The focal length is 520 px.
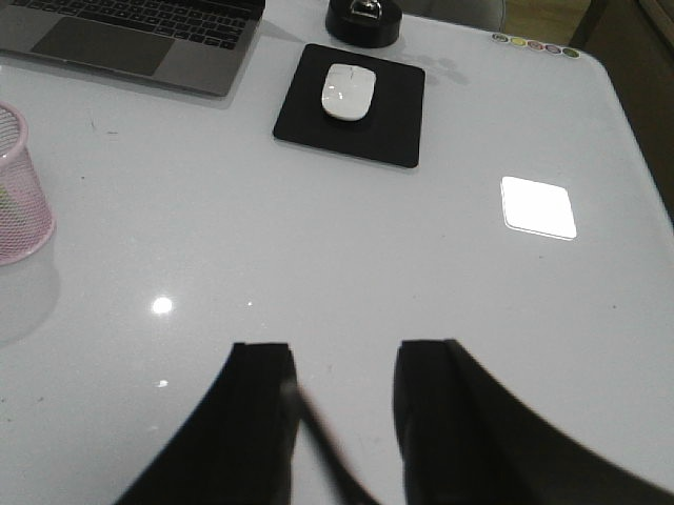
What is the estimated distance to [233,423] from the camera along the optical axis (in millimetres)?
83

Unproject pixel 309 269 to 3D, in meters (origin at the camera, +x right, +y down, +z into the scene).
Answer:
(-0.022, 0.026, 0.459)

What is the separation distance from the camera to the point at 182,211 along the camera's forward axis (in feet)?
1.57

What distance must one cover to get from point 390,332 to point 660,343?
0.25 meters

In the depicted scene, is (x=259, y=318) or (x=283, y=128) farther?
(x=283, y=128)

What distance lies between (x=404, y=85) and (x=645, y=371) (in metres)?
0.42

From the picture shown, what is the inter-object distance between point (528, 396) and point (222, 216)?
0.997 feet

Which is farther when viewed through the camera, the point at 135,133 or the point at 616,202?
the point at 616,202

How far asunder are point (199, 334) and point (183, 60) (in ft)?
1.19

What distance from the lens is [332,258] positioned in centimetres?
47.2

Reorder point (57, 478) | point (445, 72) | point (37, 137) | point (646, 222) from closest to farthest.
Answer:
point (57, 478) → point (37, 137) → point (646, 222) → point (445, 72)

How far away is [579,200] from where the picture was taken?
1.897 feet

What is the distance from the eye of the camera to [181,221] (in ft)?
1.55

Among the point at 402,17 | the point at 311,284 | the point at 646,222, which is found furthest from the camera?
the point at 402,17

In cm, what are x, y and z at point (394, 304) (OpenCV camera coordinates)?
(5.3, 5.6, 44.9)

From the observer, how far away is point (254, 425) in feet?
0.27

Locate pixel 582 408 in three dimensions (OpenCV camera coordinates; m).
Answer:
(0.197, 0.133, 0.414)

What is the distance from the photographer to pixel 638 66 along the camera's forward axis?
1.29 m

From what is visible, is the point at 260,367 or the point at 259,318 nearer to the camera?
the point at 260,367

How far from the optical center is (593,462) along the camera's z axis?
7.0cm

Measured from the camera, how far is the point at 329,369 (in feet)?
1.32

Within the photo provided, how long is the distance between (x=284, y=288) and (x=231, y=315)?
5.1 cm

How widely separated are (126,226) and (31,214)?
7.4 centimetres
